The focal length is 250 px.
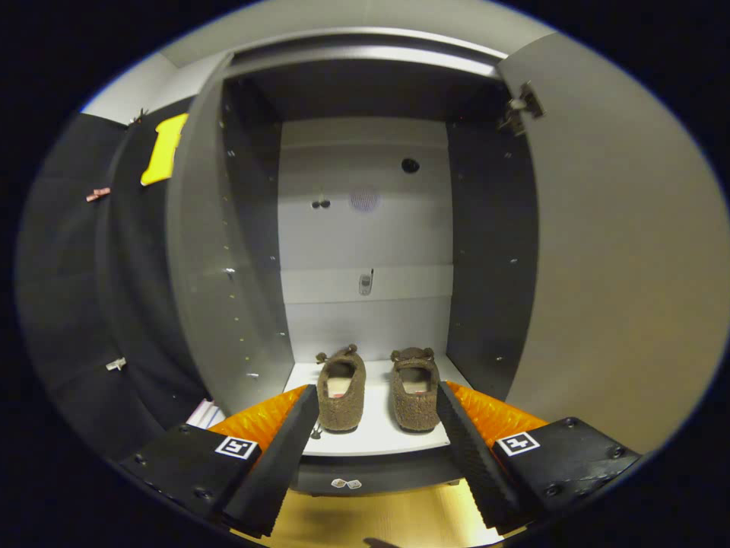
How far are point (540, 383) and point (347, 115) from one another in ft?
1.991

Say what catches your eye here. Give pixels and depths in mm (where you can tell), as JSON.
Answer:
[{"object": "wooden floor", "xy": [373, 521]}, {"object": "open shoe cabinet", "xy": [366, 228], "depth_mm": 466}]

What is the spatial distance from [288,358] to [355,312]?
0.175m

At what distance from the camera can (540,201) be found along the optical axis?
0.685 feet

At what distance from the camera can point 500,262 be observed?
305 millimetres

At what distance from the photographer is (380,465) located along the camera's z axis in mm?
243

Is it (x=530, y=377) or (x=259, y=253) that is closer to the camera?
(x=530, y=377)

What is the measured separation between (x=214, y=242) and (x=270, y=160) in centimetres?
25.5

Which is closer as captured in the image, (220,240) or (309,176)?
(220,240)

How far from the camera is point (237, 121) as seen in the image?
240mm

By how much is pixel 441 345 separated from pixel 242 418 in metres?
0.490

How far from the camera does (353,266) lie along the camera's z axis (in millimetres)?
477

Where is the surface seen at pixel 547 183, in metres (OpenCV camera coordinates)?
(0.186, -0.111, 0.191)

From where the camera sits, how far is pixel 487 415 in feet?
0.292

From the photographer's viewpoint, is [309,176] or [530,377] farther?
[309,176]

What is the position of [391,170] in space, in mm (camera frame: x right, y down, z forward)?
(49, -234, 452)

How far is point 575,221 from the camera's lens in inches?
6.47

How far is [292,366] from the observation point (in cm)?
47.2
